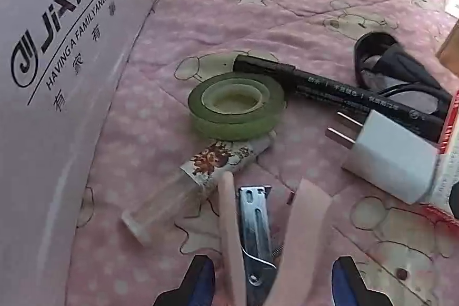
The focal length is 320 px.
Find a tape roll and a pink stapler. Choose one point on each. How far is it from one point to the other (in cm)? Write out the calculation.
Tape roll: at (232, 107), depth ≈ 15.9 cm
Pink stapler: at (265, 289), depth ≈ 11.5 cm
Difference in the image plane ≈ 7.9 cm
Depth difference = 15.9 − 11.5 = 4.4 cm
Straight-line distance = √(difference in the image plane² + depth difference²) = √(7.9² + 4.4²) = 9.0 cm
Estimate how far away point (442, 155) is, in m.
0.145
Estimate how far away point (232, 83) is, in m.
0.167
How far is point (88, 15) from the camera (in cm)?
11.2
